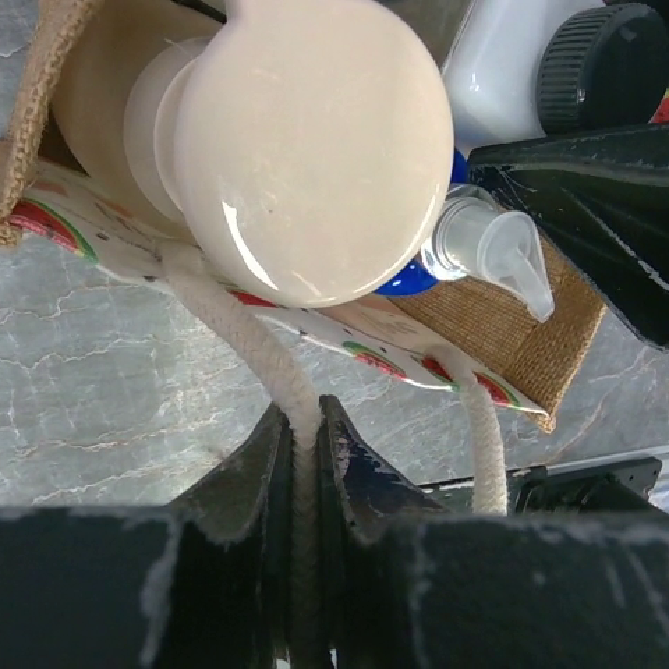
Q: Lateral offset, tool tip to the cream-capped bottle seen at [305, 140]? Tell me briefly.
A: 0.1 cm right to line up with the cream-capped bottle seen at [305, 140].
